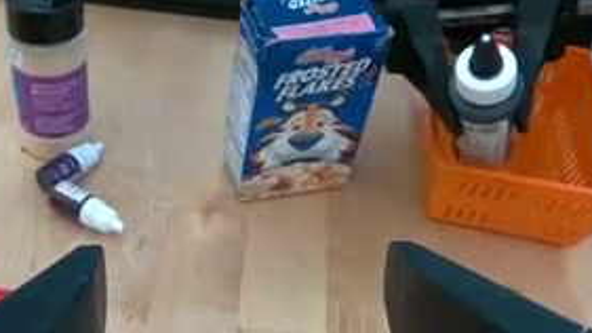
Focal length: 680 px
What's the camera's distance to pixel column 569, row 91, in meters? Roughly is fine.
About 0.50 meters.

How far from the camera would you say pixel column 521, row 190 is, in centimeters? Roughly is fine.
Depth: 40 centimeters.

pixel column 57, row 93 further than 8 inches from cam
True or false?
true

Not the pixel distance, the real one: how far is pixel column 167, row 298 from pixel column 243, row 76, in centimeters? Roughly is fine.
That's roughly 13 centimeters.

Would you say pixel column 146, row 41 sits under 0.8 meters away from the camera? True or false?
true

